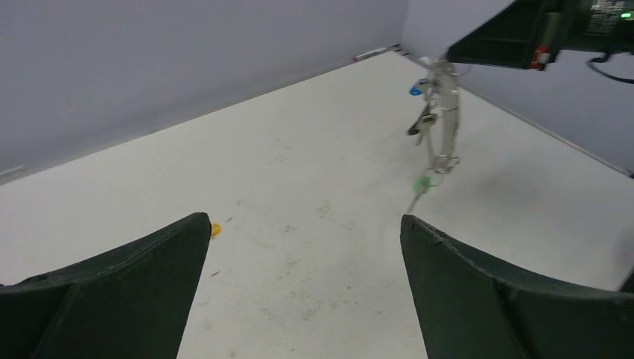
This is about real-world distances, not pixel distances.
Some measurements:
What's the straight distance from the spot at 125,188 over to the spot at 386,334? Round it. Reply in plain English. Best guess: 0.47 metres.
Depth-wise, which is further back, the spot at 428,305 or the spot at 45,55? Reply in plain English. The spot at 45,55 lies farther out.
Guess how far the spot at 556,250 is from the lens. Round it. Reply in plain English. Roughly 0.49 metres.
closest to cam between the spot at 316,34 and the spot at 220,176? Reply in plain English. Going with the spot at 220,176.
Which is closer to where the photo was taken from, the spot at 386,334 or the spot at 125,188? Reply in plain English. Going with the spot at 386,334.
